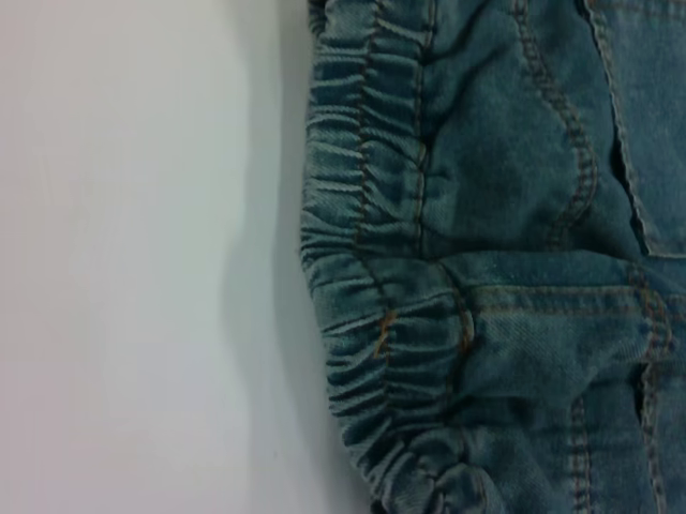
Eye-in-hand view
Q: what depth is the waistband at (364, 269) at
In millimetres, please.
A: 197 millimetres.
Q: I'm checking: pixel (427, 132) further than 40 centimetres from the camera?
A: No.
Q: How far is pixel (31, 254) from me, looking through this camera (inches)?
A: 6.7 inches.
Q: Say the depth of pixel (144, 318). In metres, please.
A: 0.181 metres.
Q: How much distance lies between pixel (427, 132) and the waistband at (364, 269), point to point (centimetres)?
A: 5.5 centimetres.
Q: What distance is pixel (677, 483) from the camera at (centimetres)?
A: 24.8 centimetres.
